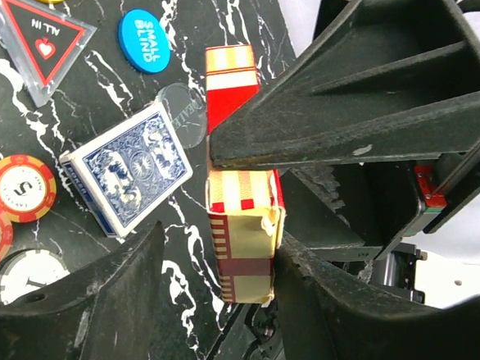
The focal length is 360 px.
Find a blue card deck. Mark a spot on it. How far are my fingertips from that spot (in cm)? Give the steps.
Where the fingertips would meet: pixel (214, 235), depth: about 14.9 cm
Blue card deck: pixel (128, 168), depth: about 24.8 cm
Ahead = object depth - fingertip depth = 24.8 - 14.9 = 9.9 cm
Right of the fingertips: about -6.2 cm
Down from the fingertips: about -3.5 cm
Total distance = sqrt(ahead^2 + right^2 + down^2) = sqrt(9.9^2 + (-6.2)^2 + (-3.5)^2) = 12.2 cm
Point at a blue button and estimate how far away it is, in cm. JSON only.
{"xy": [145, 46], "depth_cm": 28.4}
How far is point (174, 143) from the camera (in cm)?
28.6
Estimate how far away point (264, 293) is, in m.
0.13
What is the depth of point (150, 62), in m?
0.29
